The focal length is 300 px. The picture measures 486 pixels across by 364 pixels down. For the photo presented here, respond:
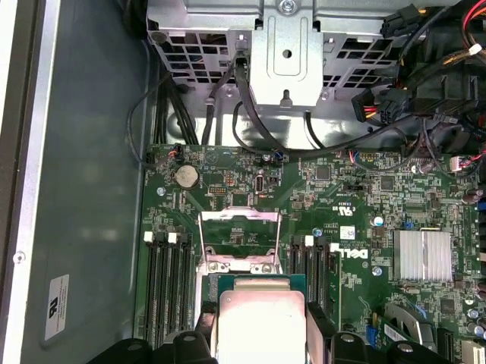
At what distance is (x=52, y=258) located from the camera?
0.150 meters

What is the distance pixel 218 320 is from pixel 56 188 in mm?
100

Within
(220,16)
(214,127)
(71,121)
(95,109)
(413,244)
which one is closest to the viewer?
(71,121)

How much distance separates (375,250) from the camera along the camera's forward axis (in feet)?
0.869

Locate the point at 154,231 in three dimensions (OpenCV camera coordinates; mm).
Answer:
(-80, 42, 269)

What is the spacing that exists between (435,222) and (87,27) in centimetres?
30.2

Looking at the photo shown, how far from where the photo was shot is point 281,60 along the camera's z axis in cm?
19.9

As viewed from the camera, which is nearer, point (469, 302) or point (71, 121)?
point (71, 121)

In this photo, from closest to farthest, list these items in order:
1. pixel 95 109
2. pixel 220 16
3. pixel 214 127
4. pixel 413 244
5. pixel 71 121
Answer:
pixel 71 121
pixel 95 109
pixel 220 16
pixel 413 244
pixel 214 127

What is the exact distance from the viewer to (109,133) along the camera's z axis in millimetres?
203

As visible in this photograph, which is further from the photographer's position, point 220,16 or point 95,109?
point 220,16

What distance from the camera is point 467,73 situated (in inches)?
7.91

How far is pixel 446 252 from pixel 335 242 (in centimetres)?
9.1

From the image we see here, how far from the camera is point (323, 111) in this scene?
11.52 inches

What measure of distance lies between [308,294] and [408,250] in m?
0.093

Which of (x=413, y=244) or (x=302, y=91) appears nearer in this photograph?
(x=302, y=91)

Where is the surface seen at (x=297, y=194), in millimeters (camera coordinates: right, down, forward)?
(49, 8, 271)

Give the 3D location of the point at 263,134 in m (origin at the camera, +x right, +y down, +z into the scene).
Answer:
(0.016, -0.038, 0.225)

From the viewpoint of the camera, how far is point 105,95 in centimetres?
19.2

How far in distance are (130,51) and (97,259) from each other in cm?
15.8

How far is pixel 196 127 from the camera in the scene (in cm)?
29.7

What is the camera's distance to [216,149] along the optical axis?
277 mm

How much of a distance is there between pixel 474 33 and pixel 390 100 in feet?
0.231
